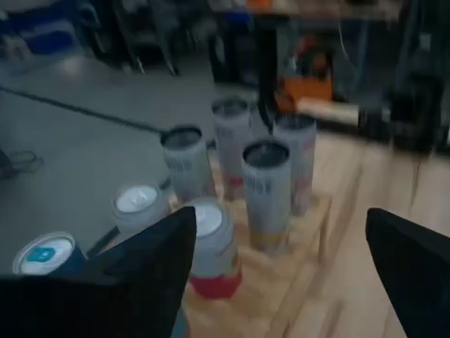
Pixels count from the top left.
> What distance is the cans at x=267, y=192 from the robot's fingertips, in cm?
Around 23.3 cm
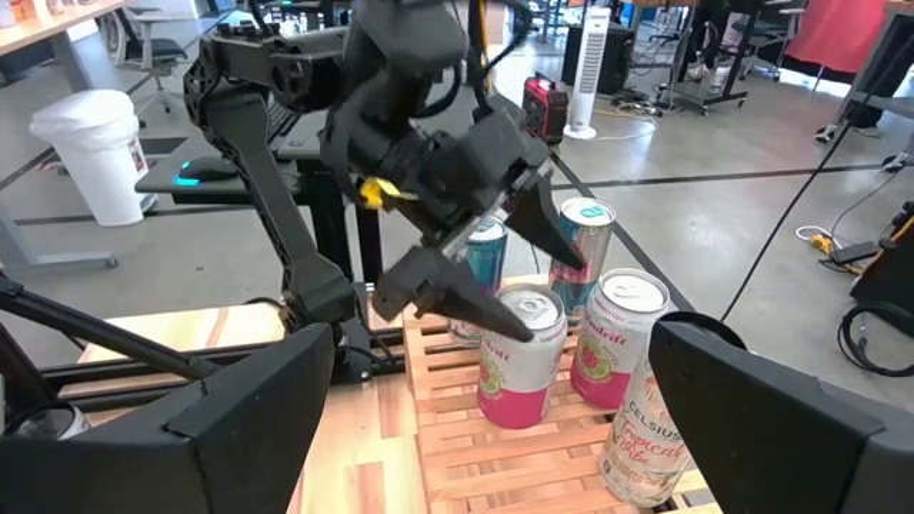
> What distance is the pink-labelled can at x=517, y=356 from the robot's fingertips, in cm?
Around 24.8 cm
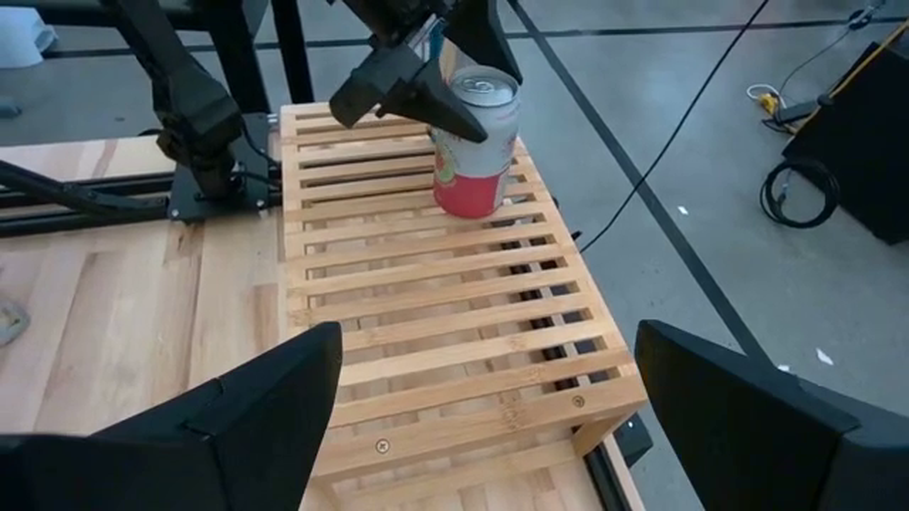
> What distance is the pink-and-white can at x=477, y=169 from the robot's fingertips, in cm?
Around 28.3 cm
